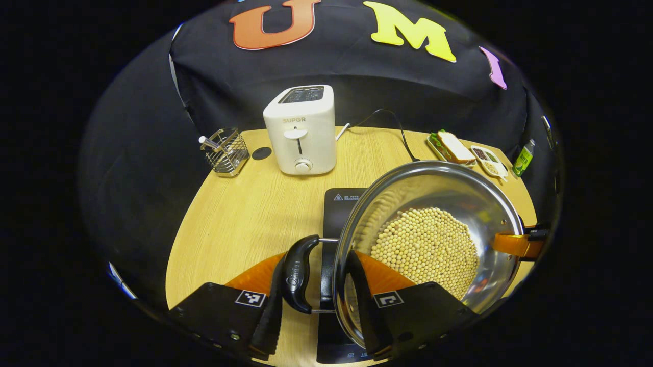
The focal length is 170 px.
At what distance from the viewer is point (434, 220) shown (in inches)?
7.39

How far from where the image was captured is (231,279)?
0.591 feet

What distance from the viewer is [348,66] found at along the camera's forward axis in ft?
1.147

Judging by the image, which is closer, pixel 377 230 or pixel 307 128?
pixel 377 230

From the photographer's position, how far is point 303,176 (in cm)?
32.6

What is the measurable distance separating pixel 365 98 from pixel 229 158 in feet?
1.412

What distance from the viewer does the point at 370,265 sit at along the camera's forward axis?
105mm

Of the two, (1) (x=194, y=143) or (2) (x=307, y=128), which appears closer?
(2) (x=307, y=128)

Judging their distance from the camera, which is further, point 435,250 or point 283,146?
point 283,146

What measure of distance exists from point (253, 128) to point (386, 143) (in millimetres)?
446

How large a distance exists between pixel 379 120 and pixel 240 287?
57.8 centimetres

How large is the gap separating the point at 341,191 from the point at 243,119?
1.572ft

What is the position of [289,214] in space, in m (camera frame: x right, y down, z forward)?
(-0.061, 0.057, 0.265)

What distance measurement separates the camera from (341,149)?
0.386m

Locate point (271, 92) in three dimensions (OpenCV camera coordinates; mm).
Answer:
(-167, -328, 409)

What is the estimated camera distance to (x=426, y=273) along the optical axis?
0.139 meters

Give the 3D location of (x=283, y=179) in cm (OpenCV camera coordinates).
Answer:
(-8.4, -1.2, 32.1)

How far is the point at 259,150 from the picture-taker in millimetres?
390

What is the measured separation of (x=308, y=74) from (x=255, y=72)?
0.166 m

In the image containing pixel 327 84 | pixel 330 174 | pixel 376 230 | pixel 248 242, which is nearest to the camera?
pixel 376 230

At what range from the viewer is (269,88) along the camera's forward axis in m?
0.399

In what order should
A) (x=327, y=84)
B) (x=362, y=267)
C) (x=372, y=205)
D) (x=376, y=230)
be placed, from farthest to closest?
(x=327, y=84) → (x=376, y=230) → (x=372, y=205) → (x=362, y=267)

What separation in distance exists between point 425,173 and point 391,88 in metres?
0.413
